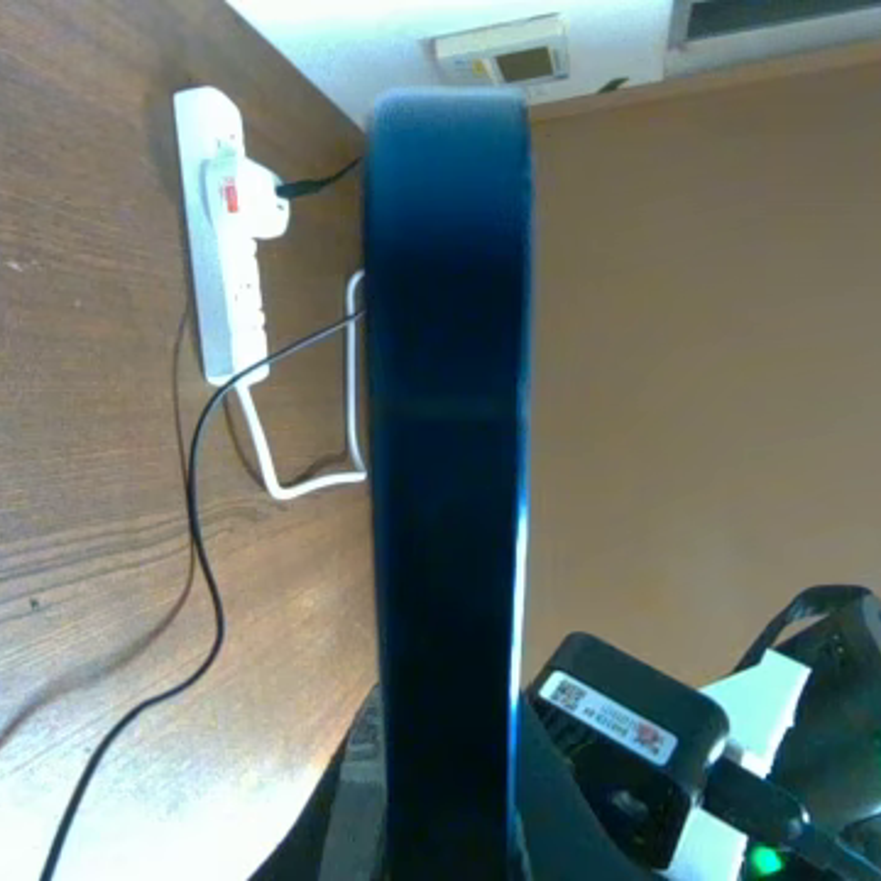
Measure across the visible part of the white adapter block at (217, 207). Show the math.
Actual size ≈ 19.5 cm
Opposite edges: (204, 90), (236, 372)
Size in pixels = √((236 - 204)² + (372 - 90)²) = 284 px
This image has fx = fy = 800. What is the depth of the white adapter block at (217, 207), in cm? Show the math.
Distance from the camera = focal length · actual size / size in pixels = 800 · 19.5 / 284 = 54.9 cm
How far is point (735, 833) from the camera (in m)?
0.180
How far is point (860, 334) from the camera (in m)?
0.887
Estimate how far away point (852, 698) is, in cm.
23.2
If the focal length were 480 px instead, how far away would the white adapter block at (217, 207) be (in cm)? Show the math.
Distance from the camera = focal length · actual size / size in pixels = 480 · 19.5 / 284 = 33.0 cm
